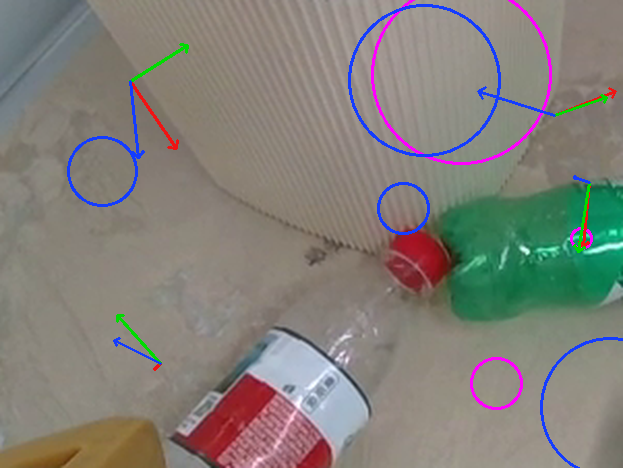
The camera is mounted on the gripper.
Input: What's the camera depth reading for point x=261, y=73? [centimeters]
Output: The camera is 35 centimeters from point x=261, y=73.
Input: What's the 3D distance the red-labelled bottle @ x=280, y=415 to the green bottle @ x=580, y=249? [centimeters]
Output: About 15 centimeters, straight-line.
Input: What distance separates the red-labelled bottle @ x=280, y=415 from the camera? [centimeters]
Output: Roughly 35 centimeters from the viewpoint.
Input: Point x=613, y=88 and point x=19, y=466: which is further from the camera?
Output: Point x=613, y=88 is the more distant one.
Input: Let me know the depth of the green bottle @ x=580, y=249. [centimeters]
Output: The depth is 37 centimeters.
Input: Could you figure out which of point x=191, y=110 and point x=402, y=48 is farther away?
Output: Point x=191, y=110, by depth.
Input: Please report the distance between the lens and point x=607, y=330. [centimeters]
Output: It's about 40 centimeters away.
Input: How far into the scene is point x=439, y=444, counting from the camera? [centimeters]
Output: Its depth is about 39 centimeters.
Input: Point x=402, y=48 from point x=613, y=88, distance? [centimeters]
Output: Estimated: 22 centimeters.
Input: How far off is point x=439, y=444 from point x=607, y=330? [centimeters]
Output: I get 10 centimeters.
